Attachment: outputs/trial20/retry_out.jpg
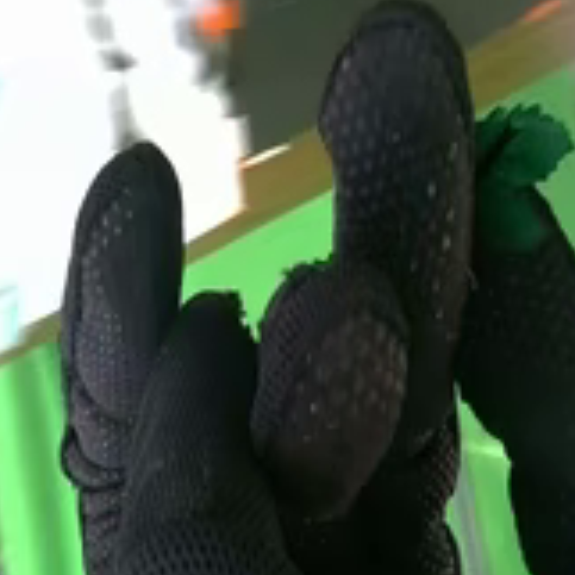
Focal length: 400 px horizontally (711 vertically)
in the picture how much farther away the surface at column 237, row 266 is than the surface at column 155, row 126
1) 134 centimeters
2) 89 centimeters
2)
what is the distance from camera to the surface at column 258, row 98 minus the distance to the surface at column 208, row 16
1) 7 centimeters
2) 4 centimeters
1)
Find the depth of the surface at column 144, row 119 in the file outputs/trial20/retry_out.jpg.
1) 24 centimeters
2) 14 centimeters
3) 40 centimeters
1)
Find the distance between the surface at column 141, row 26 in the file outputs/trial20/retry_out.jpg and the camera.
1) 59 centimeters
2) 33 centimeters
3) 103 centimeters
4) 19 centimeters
4)
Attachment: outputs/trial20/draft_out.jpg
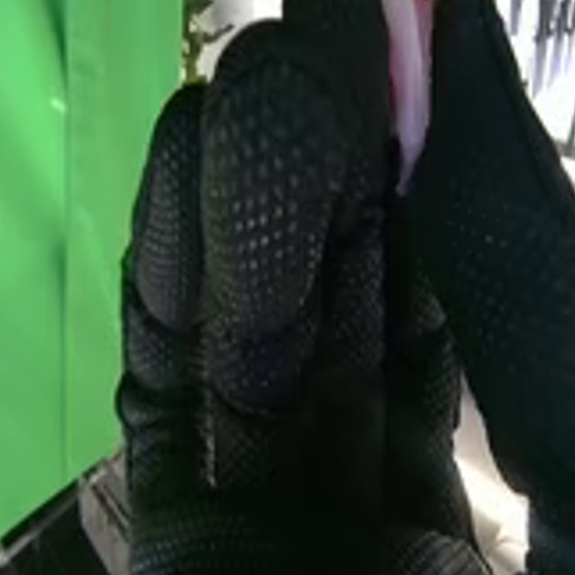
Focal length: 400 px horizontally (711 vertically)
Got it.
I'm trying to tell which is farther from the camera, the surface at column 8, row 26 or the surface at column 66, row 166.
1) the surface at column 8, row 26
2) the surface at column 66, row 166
2)
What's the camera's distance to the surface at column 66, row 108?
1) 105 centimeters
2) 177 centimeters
1)
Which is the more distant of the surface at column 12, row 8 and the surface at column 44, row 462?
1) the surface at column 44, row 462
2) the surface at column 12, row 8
1)
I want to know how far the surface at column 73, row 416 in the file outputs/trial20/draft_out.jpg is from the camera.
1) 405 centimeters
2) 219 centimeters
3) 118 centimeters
3)
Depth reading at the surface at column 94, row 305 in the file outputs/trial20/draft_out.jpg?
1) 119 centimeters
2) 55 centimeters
1)
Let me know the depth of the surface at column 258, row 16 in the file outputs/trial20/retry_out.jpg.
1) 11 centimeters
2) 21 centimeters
2)
